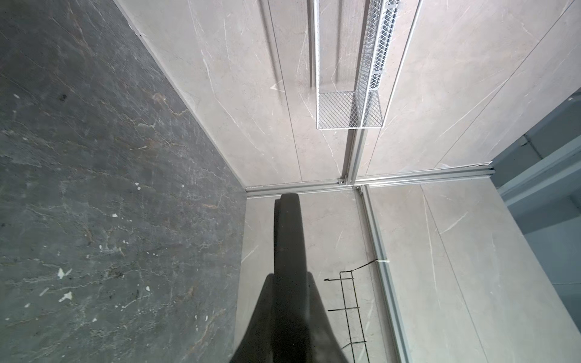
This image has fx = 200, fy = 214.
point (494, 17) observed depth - 360 mm.
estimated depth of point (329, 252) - 728 mm.
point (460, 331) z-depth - 576 mm.
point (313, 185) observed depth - 838 mm.
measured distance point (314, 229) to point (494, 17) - 675 mm.
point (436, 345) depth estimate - 568 mm.
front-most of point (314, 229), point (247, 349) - Point (247, 349).
